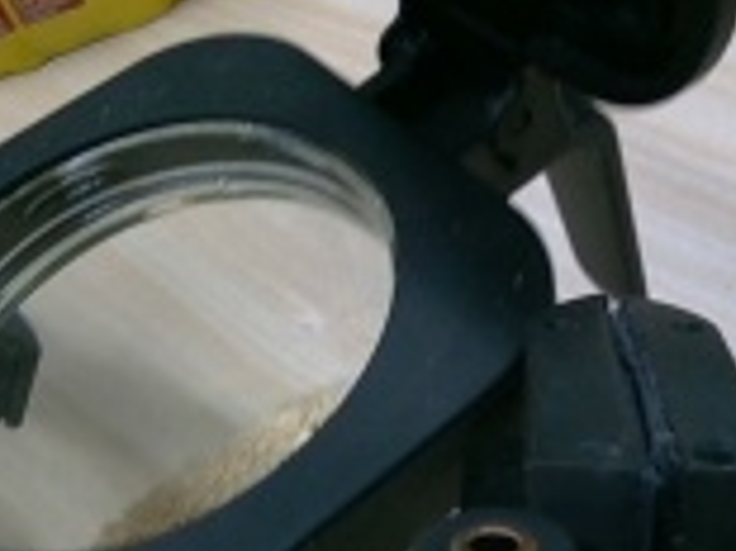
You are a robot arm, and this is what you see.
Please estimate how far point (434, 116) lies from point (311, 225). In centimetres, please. Approx. 10.7 centimetres
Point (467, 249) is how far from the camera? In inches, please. Approx. 3.5 inches
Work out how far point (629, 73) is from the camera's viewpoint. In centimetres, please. Approx. 10.6 centimetres
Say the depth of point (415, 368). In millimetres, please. Approx. 84 millimetres
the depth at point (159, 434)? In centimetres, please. Approx. 20.7 centimetres
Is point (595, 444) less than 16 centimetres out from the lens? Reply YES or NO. YES
